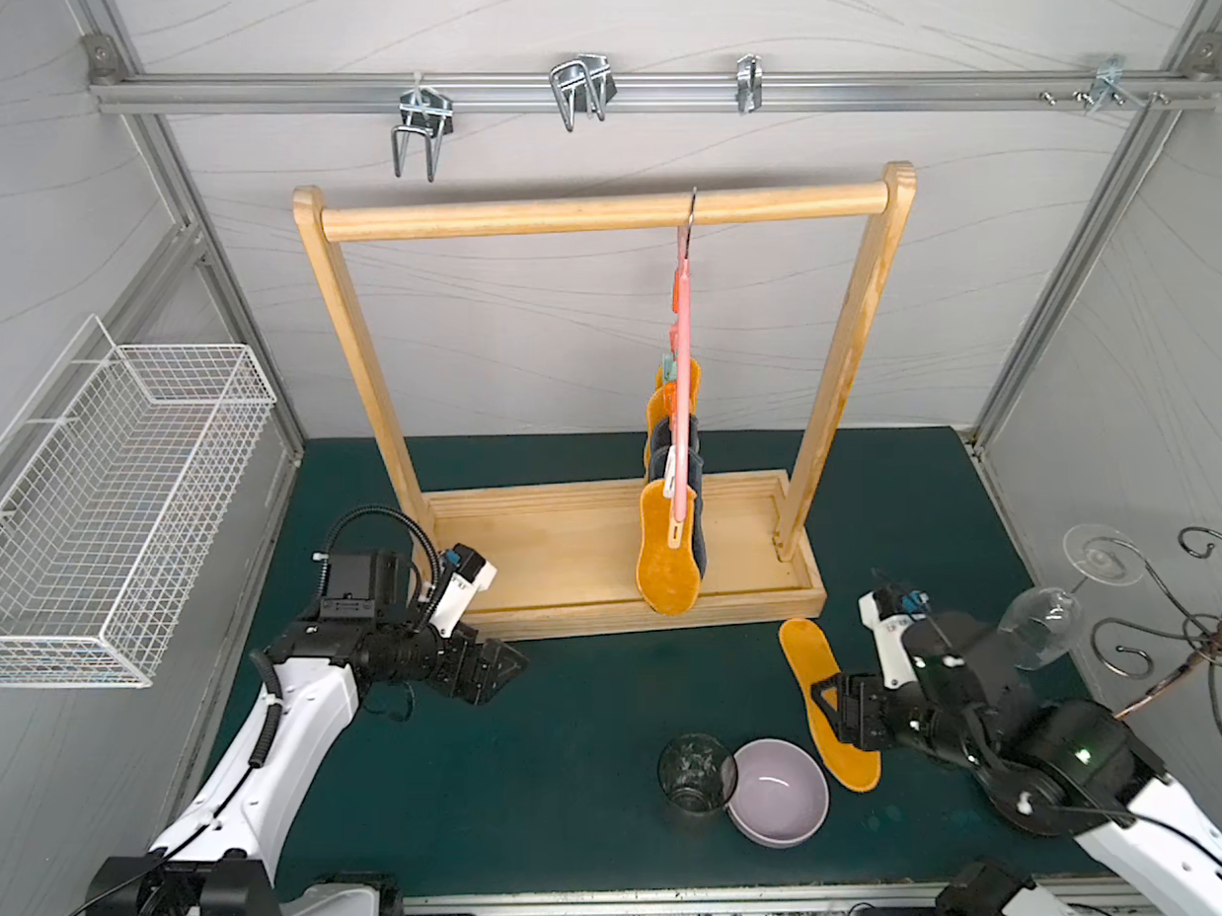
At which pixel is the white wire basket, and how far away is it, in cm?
(142, 454), 77.6 cm
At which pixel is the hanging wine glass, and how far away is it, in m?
(1103, 554), 0.680 m
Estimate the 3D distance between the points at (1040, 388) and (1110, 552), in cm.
53.2
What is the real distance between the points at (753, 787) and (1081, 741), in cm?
40.7
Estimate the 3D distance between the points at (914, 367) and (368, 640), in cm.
95.9
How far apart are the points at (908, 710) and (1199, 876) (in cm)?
21.2
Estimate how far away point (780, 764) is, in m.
0.85
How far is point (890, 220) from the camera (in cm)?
65.6
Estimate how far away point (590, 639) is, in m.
0.98
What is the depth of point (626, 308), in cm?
105.6
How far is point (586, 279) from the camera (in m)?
1.06
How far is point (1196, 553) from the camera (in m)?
0.69
